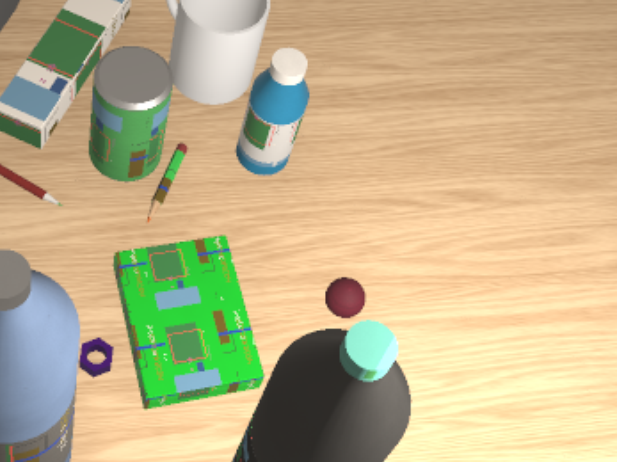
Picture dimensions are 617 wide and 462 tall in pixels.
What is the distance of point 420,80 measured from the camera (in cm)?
114.6

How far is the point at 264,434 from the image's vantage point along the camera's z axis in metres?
0.74

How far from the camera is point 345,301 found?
3.207 feet

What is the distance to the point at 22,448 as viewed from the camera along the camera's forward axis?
2.476 feet

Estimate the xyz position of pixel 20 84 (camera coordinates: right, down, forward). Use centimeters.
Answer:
(-25.8, -13.1, 101.1)

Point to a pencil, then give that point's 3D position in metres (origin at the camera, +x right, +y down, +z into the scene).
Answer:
(168, 178), at (-0.126, -0.047, 1.025)

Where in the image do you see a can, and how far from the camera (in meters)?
[128, 112], 0.926 meters

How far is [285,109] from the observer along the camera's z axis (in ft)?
3.18

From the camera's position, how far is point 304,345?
0.71 meters

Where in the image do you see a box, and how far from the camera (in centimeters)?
(63, 61), 103.1 centimeters

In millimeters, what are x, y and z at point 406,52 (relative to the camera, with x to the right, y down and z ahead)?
(99, -180, 1161)

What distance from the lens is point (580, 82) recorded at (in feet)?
3.89

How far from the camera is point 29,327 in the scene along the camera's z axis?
0.65 meters
